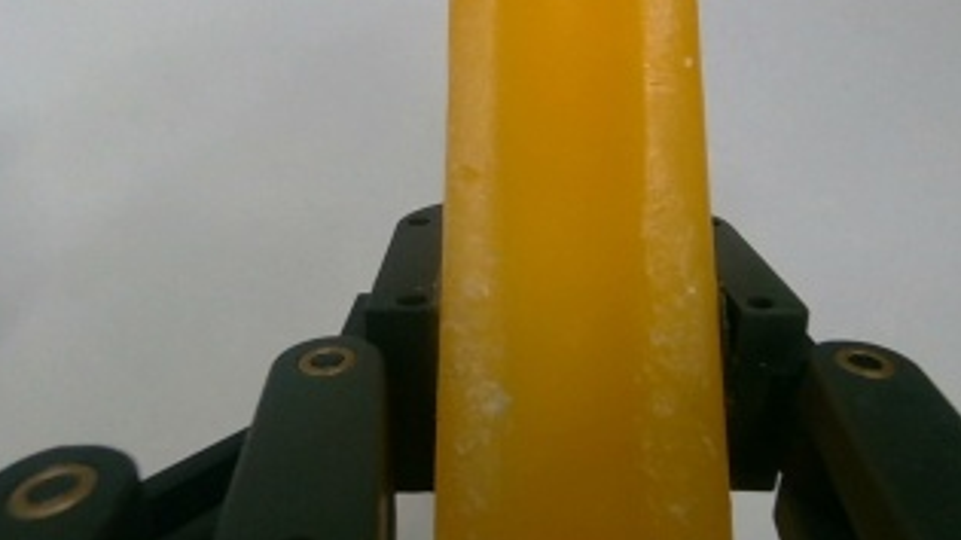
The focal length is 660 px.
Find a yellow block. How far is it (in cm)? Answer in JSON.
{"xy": [581, 474], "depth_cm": 7.1}
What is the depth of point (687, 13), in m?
0.086
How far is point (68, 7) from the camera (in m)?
0.215
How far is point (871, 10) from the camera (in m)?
0.270
